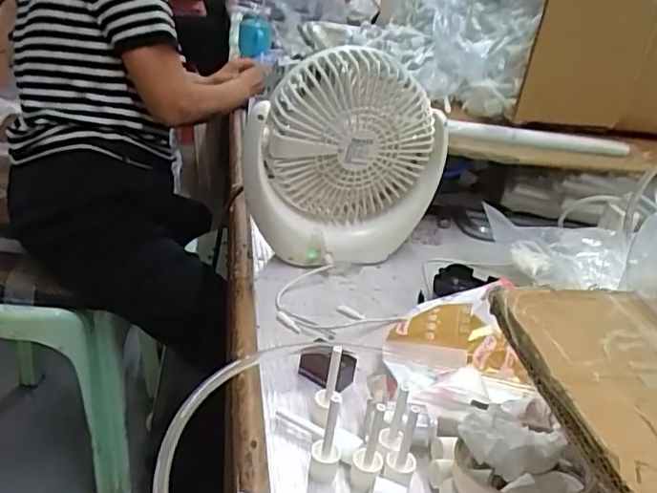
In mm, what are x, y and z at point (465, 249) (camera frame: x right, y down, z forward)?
(158, 4, 694)

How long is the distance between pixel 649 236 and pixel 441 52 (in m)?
0.55

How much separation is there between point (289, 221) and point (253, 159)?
72mm

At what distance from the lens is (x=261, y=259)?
25.06 inches

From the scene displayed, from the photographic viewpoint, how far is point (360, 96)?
588 mm

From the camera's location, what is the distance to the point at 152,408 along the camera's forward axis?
4.573 ft

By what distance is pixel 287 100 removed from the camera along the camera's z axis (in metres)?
0.56

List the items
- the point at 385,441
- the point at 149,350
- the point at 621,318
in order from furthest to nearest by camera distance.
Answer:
the point at 149,350 → the point at 385,441 → the point at 621,318

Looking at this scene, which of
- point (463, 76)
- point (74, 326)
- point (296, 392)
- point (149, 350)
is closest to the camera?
point (296, 392)

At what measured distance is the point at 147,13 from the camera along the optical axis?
2.756 feet

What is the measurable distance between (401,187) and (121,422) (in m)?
0.77

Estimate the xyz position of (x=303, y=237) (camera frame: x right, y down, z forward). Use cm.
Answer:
(-2.6, -0.9, 61.1)

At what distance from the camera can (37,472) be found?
48.65 inches

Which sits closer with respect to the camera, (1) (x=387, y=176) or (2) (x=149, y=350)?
(1) (x=387, y=176)

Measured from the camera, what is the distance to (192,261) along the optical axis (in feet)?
3.21

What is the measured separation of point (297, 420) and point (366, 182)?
26.9 cm

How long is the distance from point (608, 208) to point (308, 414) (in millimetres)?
440

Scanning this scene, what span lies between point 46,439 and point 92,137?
29.41 inches

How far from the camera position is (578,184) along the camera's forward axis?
804 millimetres

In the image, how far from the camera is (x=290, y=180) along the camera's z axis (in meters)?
0.60

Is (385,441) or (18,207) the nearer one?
(385,441)

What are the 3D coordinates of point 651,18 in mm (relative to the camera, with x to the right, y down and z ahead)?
(400, -282, 745)

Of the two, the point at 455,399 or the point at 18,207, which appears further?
the point at 18,207
